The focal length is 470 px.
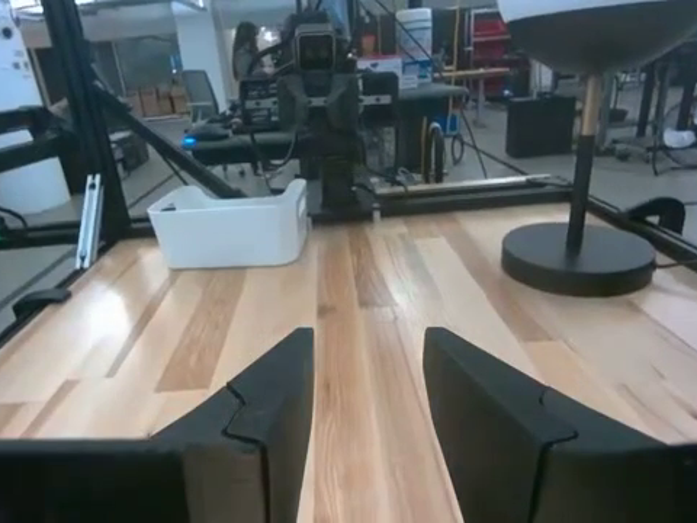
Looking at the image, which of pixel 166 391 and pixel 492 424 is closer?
pixel 492 424

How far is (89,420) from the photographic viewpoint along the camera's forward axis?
349mm

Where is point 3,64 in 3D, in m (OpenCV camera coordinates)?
(-2.526, -1.440, 3.299)

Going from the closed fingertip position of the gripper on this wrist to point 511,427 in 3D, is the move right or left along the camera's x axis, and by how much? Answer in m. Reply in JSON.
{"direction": "right", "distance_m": 0.018}

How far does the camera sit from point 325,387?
0.374 meters

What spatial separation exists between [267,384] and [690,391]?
0.381m

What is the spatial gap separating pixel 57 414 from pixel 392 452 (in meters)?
0.263

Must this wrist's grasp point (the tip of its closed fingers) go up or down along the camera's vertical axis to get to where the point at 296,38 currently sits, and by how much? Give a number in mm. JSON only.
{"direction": "up", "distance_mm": 278}

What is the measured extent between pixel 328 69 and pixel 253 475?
56.8cm

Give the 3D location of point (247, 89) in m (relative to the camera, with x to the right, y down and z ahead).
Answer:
(-0.117, -0.198, 0.537)

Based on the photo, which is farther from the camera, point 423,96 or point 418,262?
point 423,96

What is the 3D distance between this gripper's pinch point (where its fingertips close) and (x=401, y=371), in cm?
28.9

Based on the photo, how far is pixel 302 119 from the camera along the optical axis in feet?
1.689

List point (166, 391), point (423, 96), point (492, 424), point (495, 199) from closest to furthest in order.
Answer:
point (492, 424), point (166, 391), point (495, 199), point (423, 96)

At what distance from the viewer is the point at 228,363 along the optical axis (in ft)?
1.340

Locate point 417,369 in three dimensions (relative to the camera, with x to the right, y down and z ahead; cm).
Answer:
(5.6, 8.9, 38.8)

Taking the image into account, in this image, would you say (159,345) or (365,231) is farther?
(365,231)

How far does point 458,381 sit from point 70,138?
0.802 meters

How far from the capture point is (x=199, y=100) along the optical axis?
4.004 meters

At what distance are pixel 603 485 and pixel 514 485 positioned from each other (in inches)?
0.77

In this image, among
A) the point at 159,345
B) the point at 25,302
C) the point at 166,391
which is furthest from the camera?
the point at 25,302

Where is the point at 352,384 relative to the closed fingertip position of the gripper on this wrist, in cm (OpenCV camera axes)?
(-0.3, 7.8, 26.5)

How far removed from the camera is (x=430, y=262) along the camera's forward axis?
58.3 cm

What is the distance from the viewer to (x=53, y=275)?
66.3cm

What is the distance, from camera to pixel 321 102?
1.809ft

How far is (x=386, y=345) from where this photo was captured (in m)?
0.424
